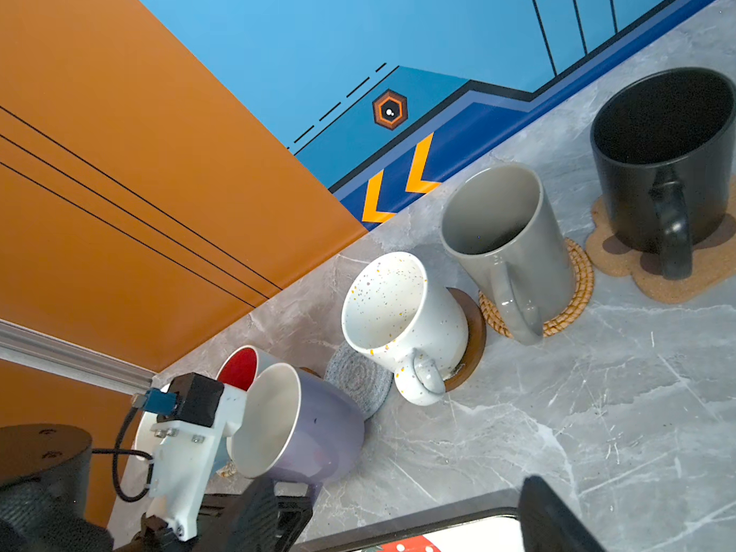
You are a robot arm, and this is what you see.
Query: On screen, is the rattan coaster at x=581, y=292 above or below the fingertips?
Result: Above
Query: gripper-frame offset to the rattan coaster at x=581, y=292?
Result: Right 16.0 centimetres / down 5.6 centimetres / forward 21.7 centimetres
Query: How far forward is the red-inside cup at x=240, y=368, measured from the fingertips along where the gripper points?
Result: Approx. 29.1 centimetres
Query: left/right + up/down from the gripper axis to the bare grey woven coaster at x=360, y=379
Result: Left 4.5 centimetres / down 18.7 centimetres
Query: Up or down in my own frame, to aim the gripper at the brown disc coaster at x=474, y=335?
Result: Down
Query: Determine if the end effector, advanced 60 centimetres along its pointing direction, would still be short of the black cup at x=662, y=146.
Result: No
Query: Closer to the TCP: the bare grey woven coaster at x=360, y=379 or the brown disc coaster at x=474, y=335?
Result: The brown disc coaster
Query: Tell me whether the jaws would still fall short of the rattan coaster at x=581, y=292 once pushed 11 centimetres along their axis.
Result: Yes
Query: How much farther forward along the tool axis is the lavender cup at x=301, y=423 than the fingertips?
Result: Approx. 14.7 centimetres
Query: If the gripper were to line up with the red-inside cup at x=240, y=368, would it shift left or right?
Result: Left
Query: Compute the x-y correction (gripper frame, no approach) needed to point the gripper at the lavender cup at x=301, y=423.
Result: Left 7.6 centimetres / down 12.7 centimetres
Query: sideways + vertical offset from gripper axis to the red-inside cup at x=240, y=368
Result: Left 19.3 centimetres / down 18.9 centimetres
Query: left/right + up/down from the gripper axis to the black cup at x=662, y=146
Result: Right 20.7 centimetres / up 5.5 centimetres
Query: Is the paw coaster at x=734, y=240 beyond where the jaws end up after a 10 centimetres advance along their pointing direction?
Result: Yes
